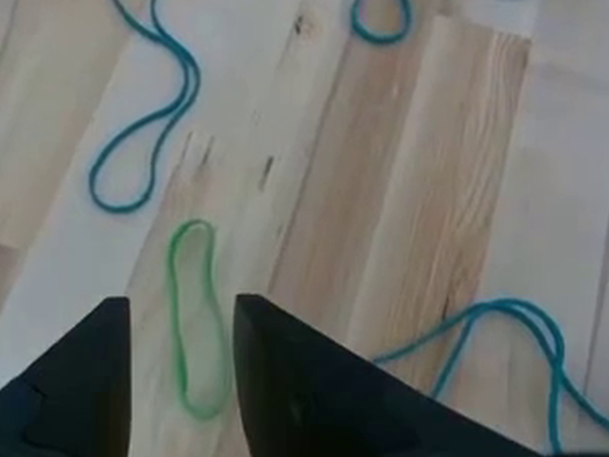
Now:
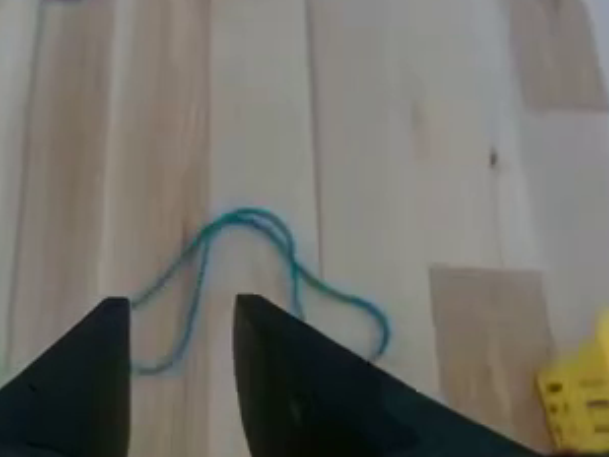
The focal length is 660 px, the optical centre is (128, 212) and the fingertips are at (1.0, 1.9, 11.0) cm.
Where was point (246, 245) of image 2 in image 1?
[507, 336]
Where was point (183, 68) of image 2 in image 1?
[481, 137]
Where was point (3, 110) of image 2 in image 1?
[290, 135]
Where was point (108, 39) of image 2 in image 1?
[409, 92]
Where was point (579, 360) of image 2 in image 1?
out of view
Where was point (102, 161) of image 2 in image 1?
[378, 210]
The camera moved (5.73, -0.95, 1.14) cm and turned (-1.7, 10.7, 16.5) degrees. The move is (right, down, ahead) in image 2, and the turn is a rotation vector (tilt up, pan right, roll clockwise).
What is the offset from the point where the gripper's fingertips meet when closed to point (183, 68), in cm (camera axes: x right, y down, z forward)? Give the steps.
Same point in image 1: (481, 137)
Lens distortion: small
With the camera's turn undone = (481, 137) rotated by (1.7, -10.7, -16.5) degrees = (303, 49)
Parallax in x = 303 − 183 = 120 px
Pixels from centre = 303 − 128 = 175 px
Depth = (focal length × move right − pixels from centre × move ahead) / parallax = (660 × 5.73 − 175 × 1.14) / 120 = (3781.8 − 199.5) / 120 = 3582.3 / 120 = 29.9 cm
Right of the camera = (x − centre x) × depth / focal length = (183 − 128) × 29.9 / 660 = 2.5 cm
Down from the camera = (y − centre y) × depth / focal length = (68 − 212) × 29.9 / 660 = -6.5 cm
From the fingertips = (right, down, depth) − fingertips = (2.5, -6.5, 29.9) − (1.0, 1.9, 11.0) = (1.5, -8.4, 18.9) cm
Would closing now pinch that exact spot? no
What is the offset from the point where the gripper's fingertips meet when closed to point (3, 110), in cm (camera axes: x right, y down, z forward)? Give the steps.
Same point in image 1: (290, 135)
Lens distortion: small
With the camera's turn undone = (290, 135) rotated by (1.7, -10.7, -16.5) degrees = (135, 93)
Parallax in x = 135 − 3 = 132 px
Pixels from centre = 135 − 128 = 7 px
Depth = (focal length × move right − pixels from centre × move ahead) / parallax = (660 × 5.73 − 7 × 1.14) / 132 = (3781.8 − 7.98) / 132 = 3773.82 / 132 = 28.6 cm
Right of the camera = (x − centre x) × depth / focal length = (3 − 128) × 28.6 / 660 = -5.4 cm
Down from the camera = (y − centre y) × depth / focal length = (110 − 212) × 28.6 / 660 = -4.4 cm
From the fingertips = (right, down, depth) − fingertips = (-5.4, -4.4, 28.6) − (1.0, 1.9, 11.0) = (-6.4, -6.3, 17.6) cm
Would closing now pinch that exact spot? no
